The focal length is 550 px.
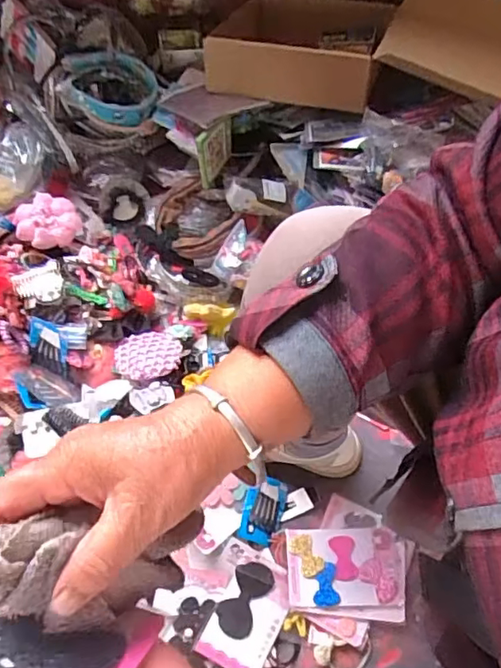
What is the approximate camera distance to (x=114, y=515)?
24.2 cm

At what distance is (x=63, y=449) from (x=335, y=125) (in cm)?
80.3

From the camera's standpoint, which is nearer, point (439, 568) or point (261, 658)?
point (439, 568)

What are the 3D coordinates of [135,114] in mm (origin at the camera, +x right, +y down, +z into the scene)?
(-194, -368, 952)

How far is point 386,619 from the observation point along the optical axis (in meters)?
0.676

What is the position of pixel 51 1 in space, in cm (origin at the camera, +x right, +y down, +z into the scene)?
(-41.0, -68.1, 117.7)

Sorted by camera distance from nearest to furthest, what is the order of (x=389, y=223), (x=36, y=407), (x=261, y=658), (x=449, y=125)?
1. (x=389, y=223)
2. (x=261, y=658)
3. (x=36, y=407)
4. (x=449, y=125)

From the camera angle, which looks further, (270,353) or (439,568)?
(439,568)

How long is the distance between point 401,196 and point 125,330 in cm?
59.9

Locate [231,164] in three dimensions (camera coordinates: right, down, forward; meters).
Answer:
(-0.033, -0.293, 0.978)

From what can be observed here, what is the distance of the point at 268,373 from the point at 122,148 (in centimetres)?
85.9

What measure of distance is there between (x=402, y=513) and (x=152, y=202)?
76.6 cm

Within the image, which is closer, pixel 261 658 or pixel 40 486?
pixel 40 486

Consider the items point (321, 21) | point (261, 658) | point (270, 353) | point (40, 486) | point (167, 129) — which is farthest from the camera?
point (321, 21)

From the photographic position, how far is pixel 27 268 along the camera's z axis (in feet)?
2.848

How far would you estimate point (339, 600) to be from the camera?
0.683 m

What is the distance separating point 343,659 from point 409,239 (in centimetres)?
58.6

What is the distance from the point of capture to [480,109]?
942mm

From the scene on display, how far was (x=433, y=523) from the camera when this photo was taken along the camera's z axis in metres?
0.365

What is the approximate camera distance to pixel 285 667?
2.194ft

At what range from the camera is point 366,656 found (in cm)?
67.5

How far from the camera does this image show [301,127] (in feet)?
3.119

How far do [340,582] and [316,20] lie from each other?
102.8 cm
